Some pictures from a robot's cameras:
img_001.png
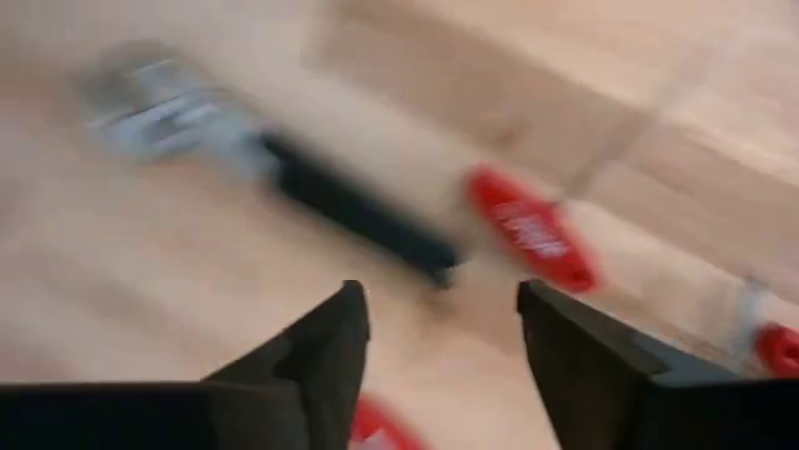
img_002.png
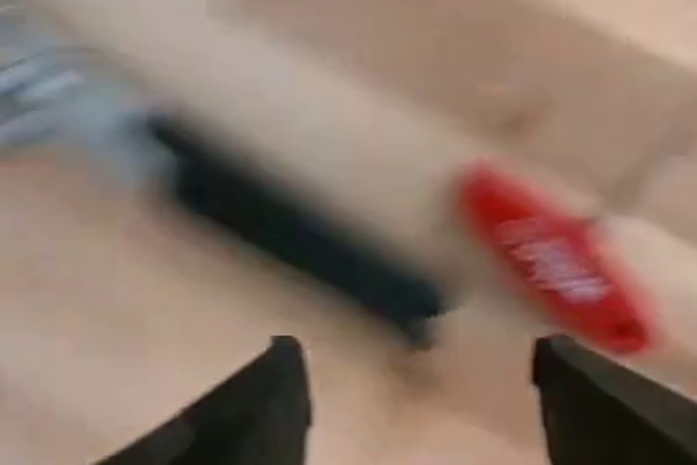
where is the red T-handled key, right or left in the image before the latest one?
Right

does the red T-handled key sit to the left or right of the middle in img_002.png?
Right

